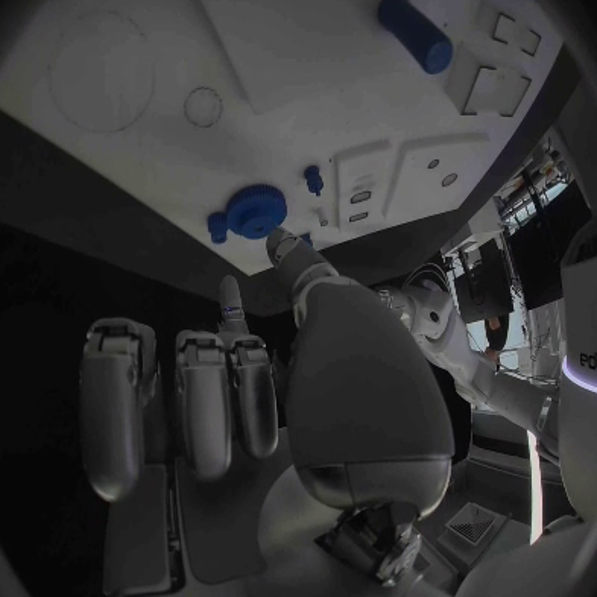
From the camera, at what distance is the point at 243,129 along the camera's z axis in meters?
0.117

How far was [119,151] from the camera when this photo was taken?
0.089m

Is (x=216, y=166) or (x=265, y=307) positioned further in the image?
(x=265, y=307)

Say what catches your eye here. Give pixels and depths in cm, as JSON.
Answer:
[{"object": "blue round knob", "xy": [246, 207], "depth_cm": 17.5}]

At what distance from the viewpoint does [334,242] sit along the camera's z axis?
0.321 meters

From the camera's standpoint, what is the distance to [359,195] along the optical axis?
206mm

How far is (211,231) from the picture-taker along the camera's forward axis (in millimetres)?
184

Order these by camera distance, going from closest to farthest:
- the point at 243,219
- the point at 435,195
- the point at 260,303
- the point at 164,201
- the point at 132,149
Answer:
the point at 132,149, the point at 164,201, the point at 243,219, the point at 435,195, the point at 260,303

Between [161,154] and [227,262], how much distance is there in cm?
18.3

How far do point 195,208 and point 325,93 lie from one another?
0.136m

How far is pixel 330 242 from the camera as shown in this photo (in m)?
0.316

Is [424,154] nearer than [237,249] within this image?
Yes

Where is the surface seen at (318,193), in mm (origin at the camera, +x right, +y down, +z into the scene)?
(18, -74, 171)

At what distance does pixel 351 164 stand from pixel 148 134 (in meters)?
0.159

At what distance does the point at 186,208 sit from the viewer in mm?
164

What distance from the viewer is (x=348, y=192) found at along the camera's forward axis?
0.199 metres

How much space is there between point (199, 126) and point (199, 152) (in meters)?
0.019

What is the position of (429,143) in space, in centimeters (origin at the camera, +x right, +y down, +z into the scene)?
(12.6, -11.8, 15.3)
